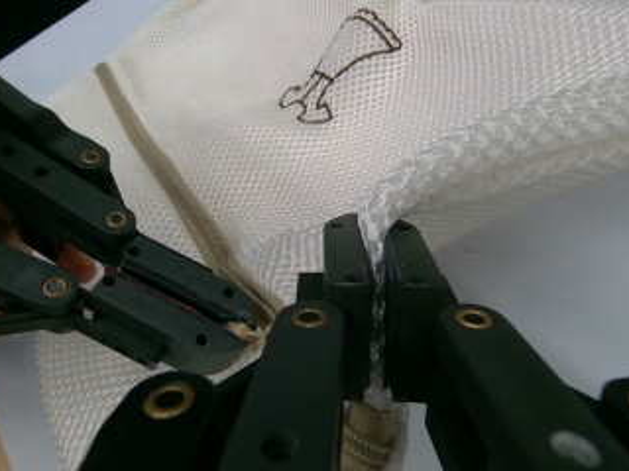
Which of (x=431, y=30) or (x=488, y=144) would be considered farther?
(x=431, y=30)

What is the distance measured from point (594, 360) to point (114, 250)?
162 mm

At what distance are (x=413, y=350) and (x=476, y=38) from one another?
0.580 feet

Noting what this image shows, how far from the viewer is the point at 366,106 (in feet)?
0.721

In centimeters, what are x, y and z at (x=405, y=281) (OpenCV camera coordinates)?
(1.7, 0.8, 7.7)

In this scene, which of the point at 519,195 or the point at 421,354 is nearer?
the point at 421,354

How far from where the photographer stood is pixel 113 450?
0.166ft

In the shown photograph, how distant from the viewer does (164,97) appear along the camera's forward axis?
11.25 inches

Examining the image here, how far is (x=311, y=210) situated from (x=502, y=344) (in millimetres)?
153

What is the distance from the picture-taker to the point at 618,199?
0.173 meters

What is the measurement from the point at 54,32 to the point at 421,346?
19.80 inches

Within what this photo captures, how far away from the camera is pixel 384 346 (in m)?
0.087

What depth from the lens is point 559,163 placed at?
12.3 centimetres

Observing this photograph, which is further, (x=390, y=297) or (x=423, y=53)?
(x=423, y=53)

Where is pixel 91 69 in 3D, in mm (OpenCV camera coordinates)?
(-181, -135, 352)

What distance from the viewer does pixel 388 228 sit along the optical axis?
0.106 metres

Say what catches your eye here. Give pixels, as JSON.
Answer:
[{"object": "zipper", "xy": [173, 197]}]

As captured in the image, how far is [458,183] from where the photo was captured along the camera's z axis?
0.394 ft
